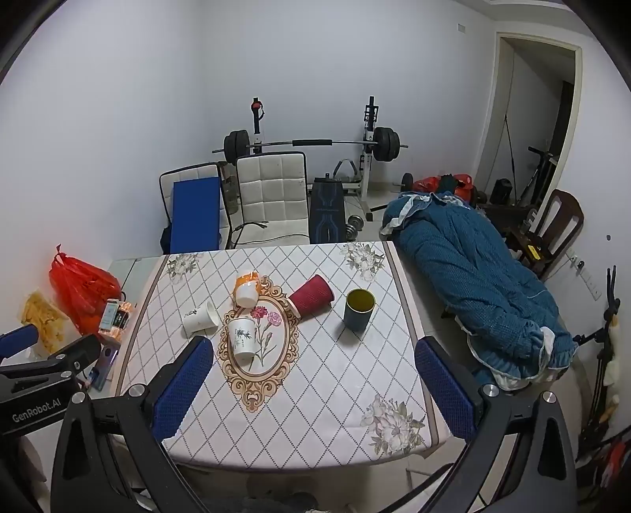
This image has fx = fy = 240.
How much further from the lens than the surface at (186, 138) is the surface at (320, 141) in m? 0.44
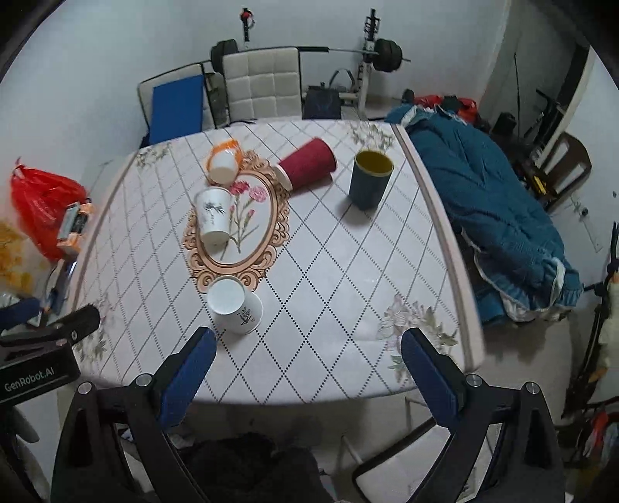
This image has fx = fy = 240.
How much further from the lens than the surface at (205, 162) is the surface at (263, 441) in m? 0.19
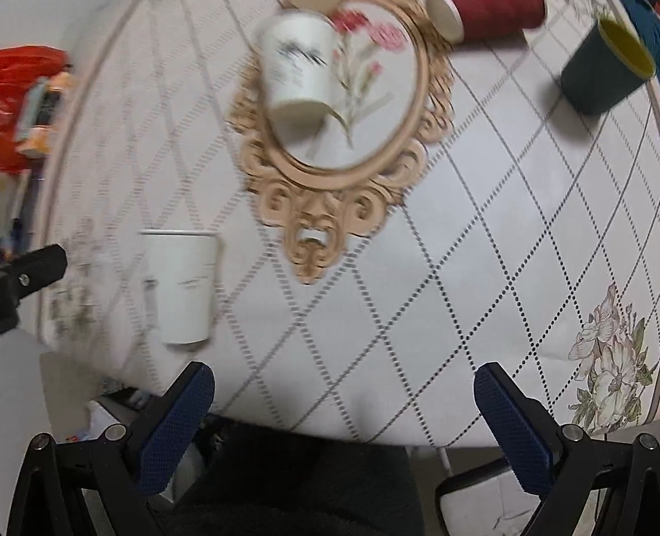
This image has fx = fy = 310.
How much further from the lens than the surface at (457, 124) is the surface at (209, 449) in m? 0.45
